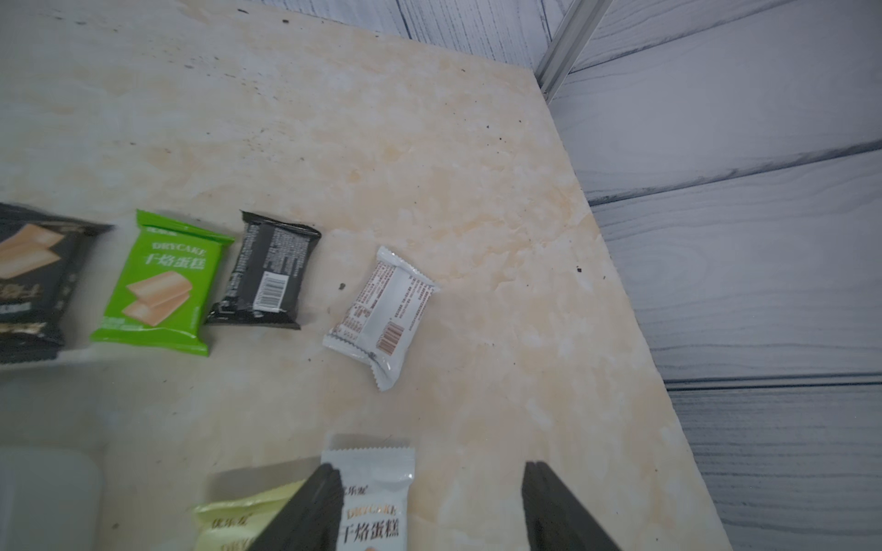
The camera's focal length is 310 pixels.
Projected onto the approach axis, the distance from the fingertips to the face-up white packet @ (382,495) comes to 4 cm.
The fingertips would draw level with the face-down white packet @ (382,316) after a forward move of 12 cm.
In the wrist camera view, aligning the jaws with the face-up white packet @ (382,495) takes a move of 3 cm left and 8 cm down.
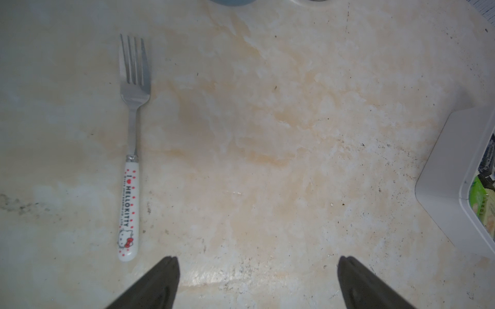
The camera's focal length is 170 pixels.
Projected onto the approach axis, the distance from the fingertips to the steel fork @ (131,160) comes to 8 cm.
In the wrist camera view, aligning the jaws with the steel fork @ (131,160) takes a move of 11 cm left and 2 cm up.
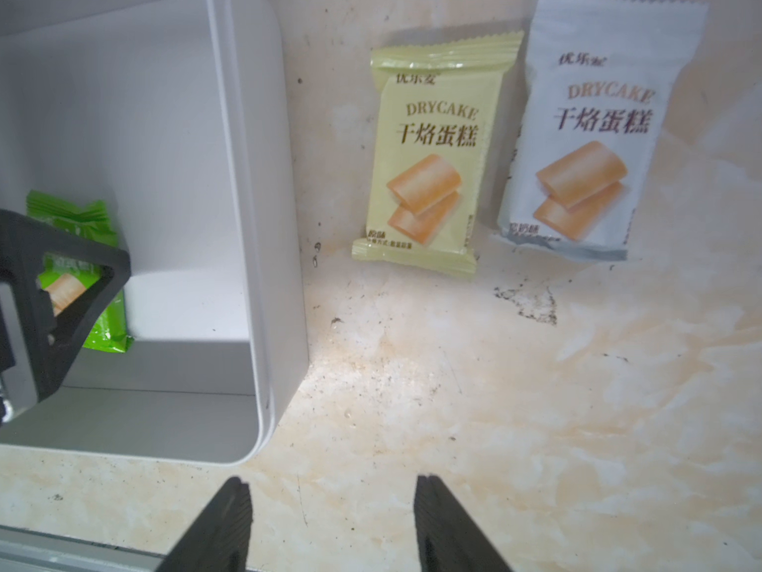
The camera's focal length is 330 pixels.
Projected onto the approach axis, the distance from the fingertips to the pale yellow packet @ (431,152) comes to 8 cm.
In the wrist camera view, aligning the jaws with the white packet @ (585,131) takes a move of 9 cm right and 8 cm up.
